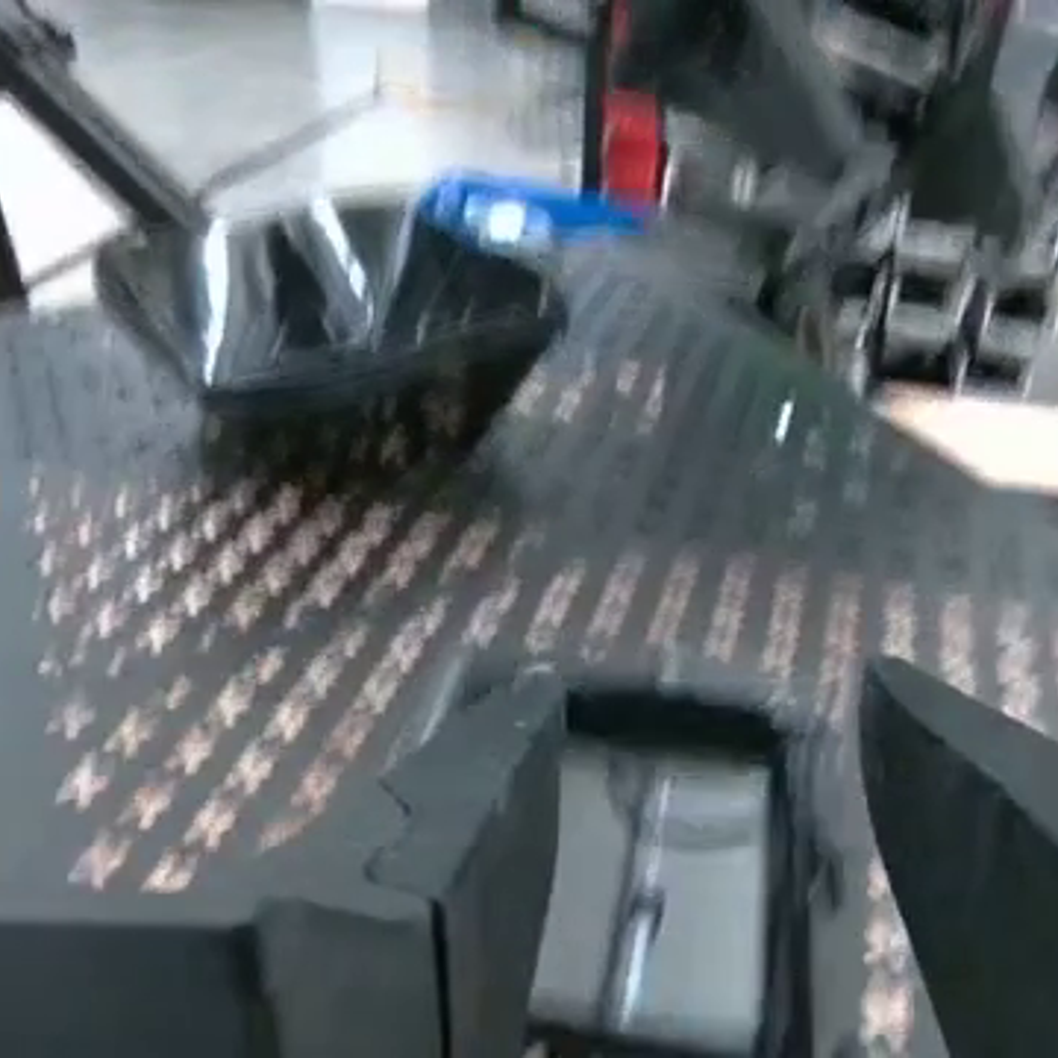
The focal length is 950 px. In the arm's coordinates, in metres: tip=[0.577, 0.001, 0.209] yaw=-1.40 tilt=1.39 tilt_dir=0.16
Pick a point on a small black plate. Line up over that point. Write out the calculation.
Small black plate: at (665, 833)
Going straight down, the gripper lands at: (667, 943)
Offset right in the picture: about 0.001 m
Offset up in the picture: about 0.019 m
Picture right, in the arm's axes = (cos(yaw), sin(yaw)) = (cos(-1.40), sin(-1.40)) = (0.170, -0.985)
Picture up, in the arm's axes = (-sin(yaw), cos(yaw)) = (0.985, 0.170)
Move = offset right * picture right + offset up * picture up = 0.001 * (0.170, -0.985) + 0.019 * (0.985, 0.170) = (0.019, 0.002) m
Goal = tip + move = (0.577, 0.001) + (0.019, 0.002) = (0.596, 0.003) m
Distance to move = sqrt(0.019^2 + 0.002^2) = 0.019 m
Already lined up (within 0.02 m)? 0.019 < 0.02, so yes
